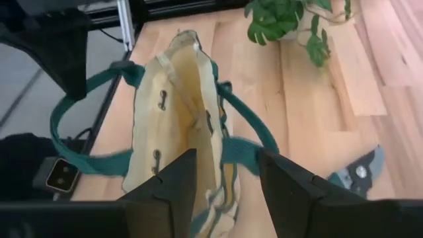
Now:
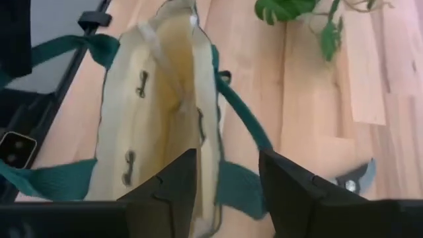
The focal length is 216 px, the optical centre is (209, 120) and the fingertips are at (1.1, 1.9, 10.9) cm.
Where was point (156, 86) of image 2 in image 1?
[174, 103]
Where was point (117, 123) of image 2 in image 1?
[146, 127]
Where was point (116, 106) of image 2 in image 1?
[144, 115]
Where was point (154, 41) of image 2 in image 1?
[170, 67]
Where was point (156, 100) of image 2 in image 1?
[175, 114]
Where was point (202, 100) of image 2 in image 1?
[208, 103]
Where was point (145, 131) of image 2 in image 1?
[167, 137]
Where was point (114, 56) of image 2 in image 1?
[141, 79]
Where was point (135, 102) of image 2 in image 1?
[158, 113]
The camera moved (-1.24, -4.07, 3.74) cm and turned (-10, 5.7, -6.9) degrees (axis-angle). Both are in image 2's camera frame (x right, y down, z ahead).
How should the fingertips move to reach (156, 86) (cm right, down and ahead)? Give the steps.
In image 1: (174, 103)
Lens distortion: small
Without the rotation = (174, 103) rotated by (10, -5.7, 6.9) degrees = (155, 58)
Disparity in y = 58 − 86 = -28 px
Pixels from centre = 58 − 120 = -62 px
Depth = (focal length × move down − pixels from centre × move ahead) ÷ disparity = (216 × (-4.07) − (-62) × 3.74) ÷ (-28) = (-879.12 − (-231.88)) ÷ (-28) = -647.24 ÷ (-28) = 23.1 cm
Right of the camera = (x − centre x) × depth ÷ focal length = (156 − 209) × 23.1 ÷ 216 = -5.7 cm
Down from the camera = (y − centre y) × depth ÷ focal length = (86 − 120) × 23.1 ÷ 216 = -3.6 cm
From the fingertips = (right, down, depth) − fingertips = (-5.7, -3.6, 23.1) − (1.1, 1.9, 10.9) = (-6.8, -5.5, 12.2) cm
Between the fingers? no
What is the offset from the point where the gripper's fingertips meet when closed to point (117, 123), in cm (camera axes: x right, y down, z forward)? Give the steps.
In image 1: (146, 127)
Lens distortion: small
Without the rotation = (146, 127) rotated by (10, -5.7, 6.9) degrees = (123, 79)
Disparity in y = 79 − 123 = -44 px
Pixels from centre = 79 − 120 = -41 px
Depth = (focal length × move down − pixels from centre × move ahead) ÷ disparity = (216 × (-4.07) − (-41) × 3.74) ÷ (-44) = (-879.12 − (-153.34)) ÷ (-44) = -725.78 ÷ (-44) = 16.5 cm
Right of the camera = (x − centre x) × depth ÷ focal length = (117 − 209) × 16.5 ÷ 216 = -7.0 cm
Down from the camera = (y − centre y) × depth ÷ focal length = (123 − 120) × 16.5 ÷ 216 = 0.2 cm
From the fingertips = (right, down, depth) − fingertips = (-7.0, 0.2, 16.5) − (1.1, 1.9, 10.9) = (-8.1, -1.7, 5.6) cm
Between the fingers? no
